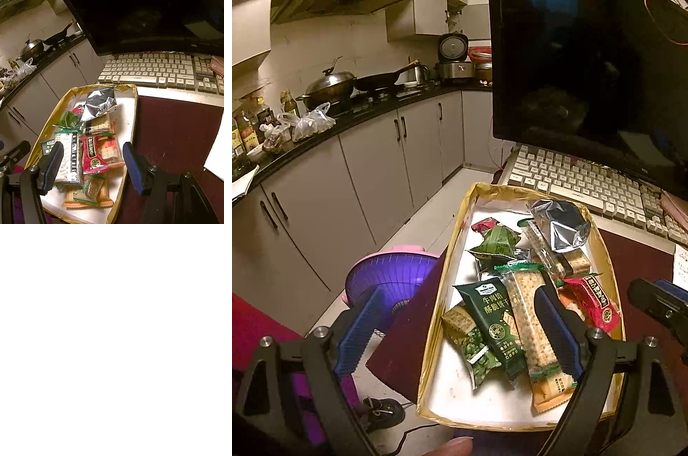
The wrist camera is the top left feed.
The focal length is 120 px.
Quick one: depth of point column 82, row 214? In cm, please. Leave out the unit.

14.2

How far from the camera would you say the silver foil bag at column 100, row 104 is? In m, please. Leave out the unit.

0.211

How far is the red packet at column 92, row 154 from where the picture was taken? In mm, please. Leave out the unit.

153

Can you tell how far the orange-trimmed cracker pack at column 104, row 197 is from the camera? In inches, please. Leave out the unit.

5.8

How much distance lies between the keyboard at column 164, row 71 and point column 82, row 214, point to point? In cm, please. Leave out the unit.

35.3

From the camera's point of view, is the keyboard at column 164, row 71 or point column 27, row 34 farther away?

point column 27, row 34

